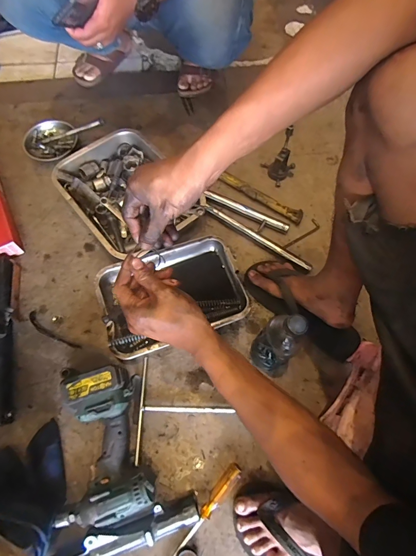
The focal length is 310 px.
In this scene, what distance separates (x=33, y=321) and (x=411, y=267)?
2.340 feet

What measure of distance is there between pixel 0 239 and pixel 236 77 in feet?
2.976

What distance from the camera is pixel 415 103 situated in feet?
0.838

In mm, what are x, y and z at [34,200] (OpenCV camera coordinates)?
(-471, -210, 842)

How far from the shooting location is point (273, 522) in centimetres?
50.7

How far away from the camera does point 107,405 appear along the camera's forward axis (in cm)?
55.7

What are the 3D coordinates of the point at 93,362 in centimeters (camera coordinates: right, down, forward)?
(-24.1, 17.8, 65.7)

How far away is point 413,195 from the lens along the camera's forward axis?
0.982 ft

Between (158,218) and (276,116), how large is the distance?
15.7 centimetres

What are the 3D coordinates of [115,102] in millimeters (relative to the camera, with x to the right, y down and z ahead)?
(-303, -569, 1011)

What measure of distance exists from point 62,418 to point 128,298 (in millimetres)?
410

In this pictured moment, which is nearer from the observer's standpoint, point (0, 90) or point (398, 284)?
point (398, 284)

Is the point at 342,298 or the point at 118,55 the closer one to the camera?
the point at 342,298

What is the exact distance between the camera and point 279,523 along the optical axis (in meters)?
0.503

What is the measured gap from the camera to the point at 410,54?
0.250m

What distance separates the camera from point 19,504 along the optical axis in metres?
0.501

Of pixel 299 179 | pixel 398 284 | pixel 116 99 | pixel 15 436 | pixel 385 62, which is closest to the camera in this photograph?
pixel 385 62

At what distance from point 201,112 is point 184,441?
3.002 feet

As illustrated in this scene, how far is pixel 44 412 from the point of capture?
0.615 meters

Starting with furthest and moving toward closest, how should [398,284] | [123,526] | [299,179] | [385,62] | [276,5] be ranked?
[276,5] > [299,179] > [123,526] > [398,284] > [385,62]

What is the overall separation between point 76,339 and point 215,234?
0.410 metres

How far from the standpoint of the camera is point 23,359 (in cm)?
66.0

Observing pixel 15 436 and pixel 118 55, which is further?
pixel 118 55
